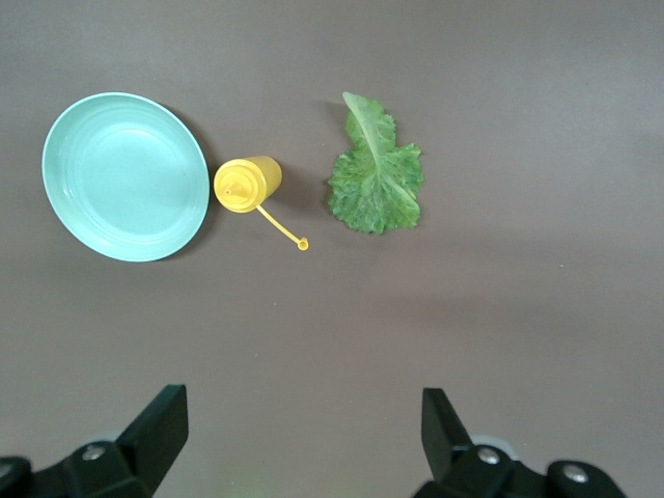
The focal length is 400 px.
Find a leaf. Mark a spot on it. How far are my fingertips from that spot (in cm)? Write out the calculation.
Where the fingertips would meet: pixel (308, 396), depth: about 16.4 cm
Leaf: pixel (377, 181), depth: about 47.6 cm
Ahead = object depth - fingertip depth = 47.6 - 16.4 = 31.2 cm
Right of the fingertips: about 6.1 cm
Down from the fingertips: about -14.2 cm
Straight-line distance = sqrt(ahead^2 + right^2 + down^2) = sqrt(31.2^2 + 6.1^2 + (-14.2)^2) = 34.8 cm
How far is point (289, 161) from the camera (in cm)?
49.1
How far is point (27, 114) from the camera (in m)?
0.478
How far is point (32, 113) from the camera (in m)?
0.478
